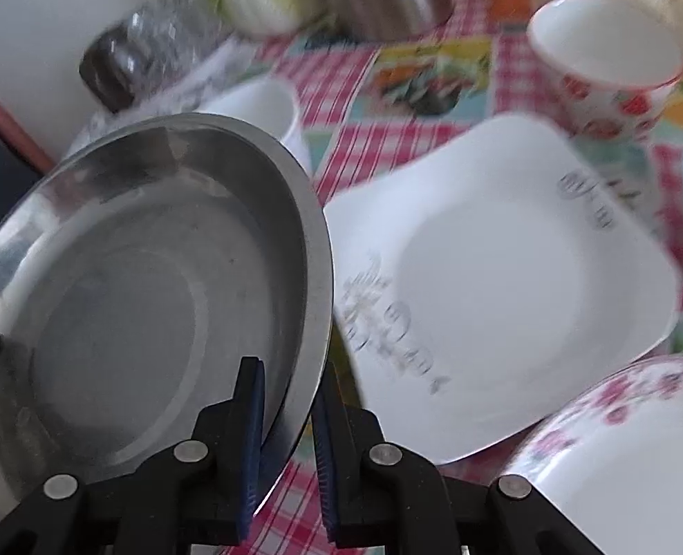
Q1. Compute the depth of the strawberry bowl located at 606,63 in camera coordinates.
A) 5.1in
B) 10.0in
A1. B)

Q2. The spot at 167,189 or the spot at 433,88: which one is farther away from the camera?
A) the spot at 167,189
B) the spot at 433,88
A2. B)

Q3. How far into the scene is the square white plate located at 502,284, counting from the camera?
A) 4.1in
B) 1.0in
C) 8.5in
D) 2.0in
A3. C)

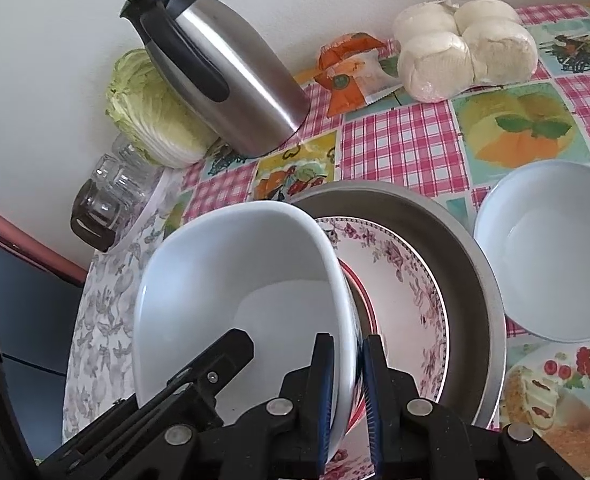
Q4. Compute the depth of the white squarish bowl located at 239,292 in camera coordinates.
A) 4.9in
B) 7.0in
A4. B)

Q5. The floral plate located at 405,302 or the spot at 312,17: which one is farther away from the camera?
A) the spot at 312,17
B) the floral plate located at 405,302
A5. A)

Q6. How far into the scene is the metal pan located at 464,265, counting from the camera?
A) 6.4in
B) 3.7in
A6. A)

